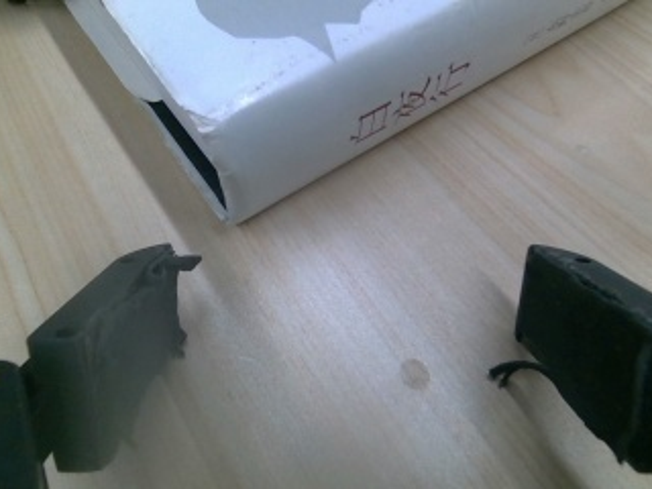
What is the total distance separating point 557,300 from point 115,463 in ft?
0.301

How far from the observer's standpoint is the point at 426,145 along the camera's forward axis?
0.431 feet

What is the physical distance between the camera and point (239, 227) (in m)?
0.117

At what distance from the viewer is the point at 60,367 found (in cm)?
5.8

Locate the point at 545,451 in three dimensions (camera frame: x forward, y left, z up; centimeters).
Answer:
(9.2, -4.5, -4.3)

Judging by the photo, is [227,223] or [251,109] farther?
[227,223]

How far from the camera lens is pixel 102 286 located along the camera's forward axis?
0.071 metres

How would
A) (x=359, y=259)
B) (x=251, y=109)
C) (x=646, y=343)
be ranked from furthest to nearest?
(x=359, y=259)
(x=251, y=109)
(x=646, y=343)

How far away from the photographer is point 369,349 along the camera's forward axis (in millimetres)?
102

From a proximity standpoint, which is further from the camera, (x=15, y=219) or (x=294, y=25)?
(x=15, y=219)

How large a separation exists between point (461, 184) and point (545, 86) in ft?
0.168

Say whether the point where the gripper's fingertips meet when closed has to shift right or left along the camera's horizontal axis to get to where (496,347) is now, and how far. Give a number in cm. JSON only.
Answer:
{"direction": "right", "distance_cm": 3.4}

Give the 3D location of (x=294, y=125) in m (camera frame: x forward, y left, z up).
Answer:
(0.095, 0.007, 0.026)

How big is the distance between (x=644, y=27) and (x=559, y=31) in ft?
0.152

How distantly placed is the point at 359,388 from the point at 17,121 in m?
0.131

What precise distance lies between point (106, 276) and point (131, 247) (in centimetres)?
4.1

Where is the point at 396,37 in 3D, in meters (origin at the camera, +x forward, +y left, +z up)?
(0.098, -0.015, 0.046)

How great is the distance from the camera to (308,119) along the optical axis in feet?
0.316

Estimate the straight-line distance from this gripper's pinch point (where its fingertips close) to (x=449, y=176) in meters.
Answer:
0.042

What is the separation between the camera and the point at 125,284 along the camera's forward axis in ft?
0.234

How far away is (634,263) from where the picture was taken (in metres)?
0.114

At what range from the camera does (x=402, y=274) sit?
111mm

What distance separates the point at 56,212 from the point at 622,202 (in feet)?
0.508

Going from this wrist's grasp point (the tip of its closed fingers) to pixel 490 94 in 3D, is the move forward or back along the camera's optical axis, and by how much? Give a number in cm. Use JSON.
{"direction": "forward", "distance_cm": 2.9}

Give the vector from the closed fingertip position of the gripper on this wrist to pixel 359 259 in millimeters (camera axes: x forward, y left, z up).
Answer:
(0, -4, 3)

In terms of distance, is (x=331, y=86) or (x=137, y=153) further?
(x=137, y=153)

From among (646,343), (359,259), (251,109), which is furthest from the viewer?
(359,259)
